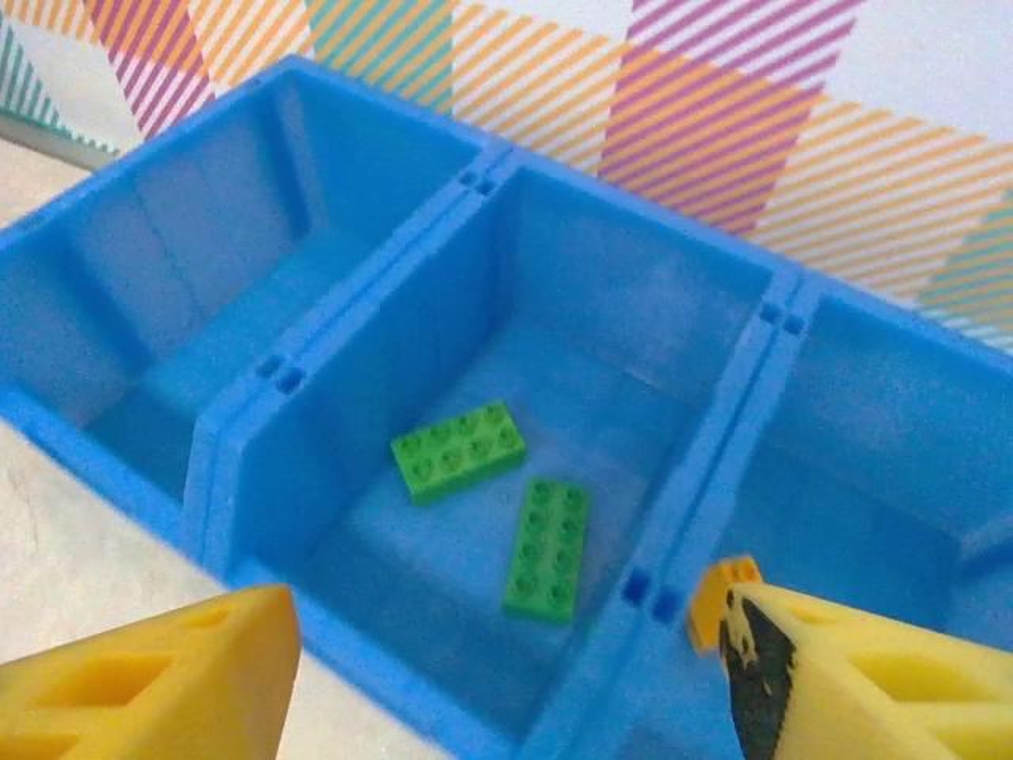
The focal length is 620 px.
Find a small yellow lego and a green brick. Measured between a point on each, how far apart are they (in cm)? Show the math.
Small yellow lego: at (730, 570), depth ≈ 28.0 cm
Green brick: at (445, 458), depth ≈ 31.5 cm
Gap across the image ≈ 14.0 cm
Depth gap = 31.5 − 28.0 = 3.5 cm
Total distance = √(gap across the image² + depth gap²) = √(14.0² + 3.5²) = 14.4 cm
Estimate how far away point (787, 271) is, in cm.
27.3
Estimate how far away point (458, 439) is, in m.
0.322
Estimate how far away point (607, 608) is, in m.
0.189
